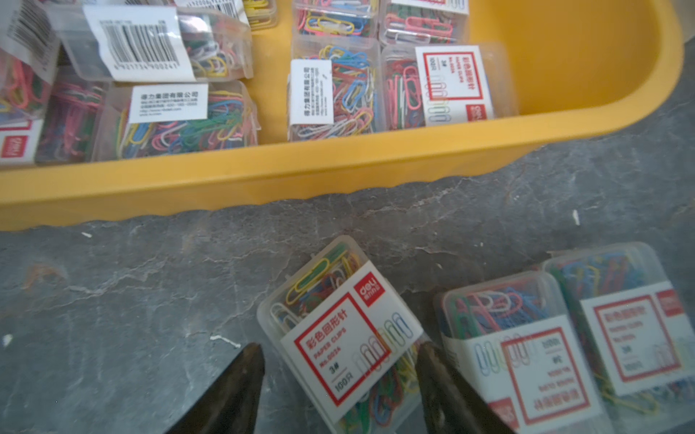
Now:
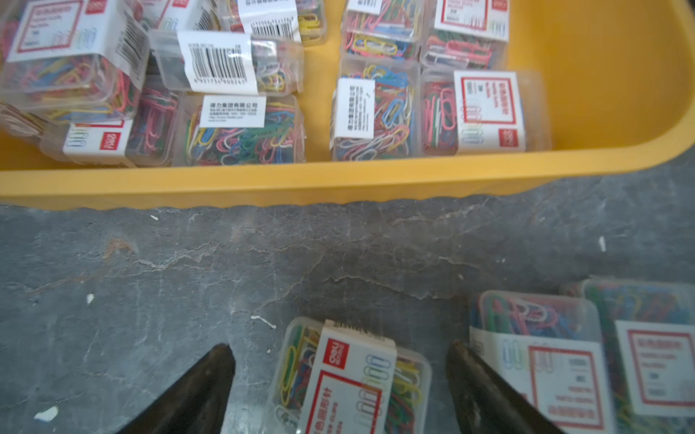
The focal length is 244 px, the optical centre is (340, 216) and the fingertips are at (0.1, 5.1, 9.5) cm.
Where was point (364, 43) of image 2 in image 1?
[318, 23]
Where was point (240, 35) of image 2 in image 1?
[164, 8]
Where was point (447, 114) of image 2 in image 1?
[411, 93]
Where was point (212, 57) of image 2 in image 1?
[132, 36]
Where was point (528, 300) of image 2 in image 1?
[491, 289]
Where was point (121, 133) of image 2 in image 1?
[28, 137]
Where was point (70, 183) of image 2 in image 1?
out of view
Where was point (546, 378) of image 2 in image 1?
[525, 371]
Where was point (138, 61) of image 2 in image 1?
[44, 48]
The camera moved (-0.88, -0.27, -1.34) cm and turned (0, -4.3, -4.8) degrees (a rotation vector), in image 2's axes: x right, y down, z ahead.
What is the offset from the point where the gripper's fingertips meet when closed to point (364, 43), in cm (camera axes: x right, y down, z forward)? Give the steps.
In image 1: (318, 23)
Lens distortion: small
Corrected for the turn = (318, 23) rotated by (0, 4.3, 4.8) degrees = (353, 23)
Disparity in y = 23 - 43 = -20 px
Pixels from centre = 23 - 216 = -193 px
Depth = (focal length * move down - pixels from centre * move ahead) / disparity = (244 * (-0.27) - (-193) * (-1.34)) / (-20) = (-65.88 - 258.62) / (-20) = -324.5 / (-20) = 16.2 cm
Right of the camera ≈ 1.6 cm
Down from the camera ≈ -10.7 cm
Offset = (right, down, depth) - fingertips = (1.6, -10.7, 16.2) - (0.1, 5.1, 9.5) = (1.5, -15.8, 6.7) cm
Between the fingers? no
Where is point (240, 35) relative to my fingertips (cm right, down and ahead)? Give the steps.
In image 1: (164, 8)
Lens distortion: small
Corrected for the turn = (164, 8) rotated by (0, 4.3, 4.8) degrees = (207, 5)
Disparity in x = 207 - 240 = -33 px
Pixels from centre = 207 - 340 = -133 px
Depth = (focal length * move right - pixels from centre * move ahead) / disparity = (244 * (-0.88) - (-133) * (-1.34)) / (-33) = (-214.72 - 178.22) / (-33) = -392.94 / (-33) = 11.9 cm
Right of the camera ≈ -4.9 cm
Down from the camera ≈ -8.3 cm
Offset = (right, down, depth) - fingertips = (-4.9, -8.3, 11.9) - (0.1, 5.1, 9.5) = (-5.0, -13.4, 2.4) cm
Between the fingers? no
